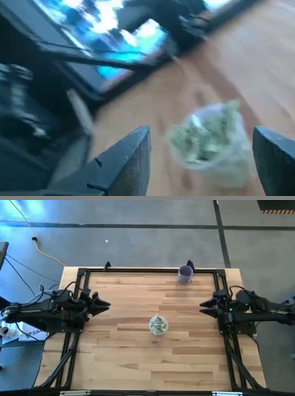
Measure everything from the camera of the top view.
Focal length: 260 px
In the wrist camera view, aligning the jaws with the cup at pixel (210, 143) takes a move of 2.9 centimeters to the right and 12.9 centimeters down.
For the fingertips to be even with the cup at pixel (210, 143), the arm must advance 20.0 centimeters.
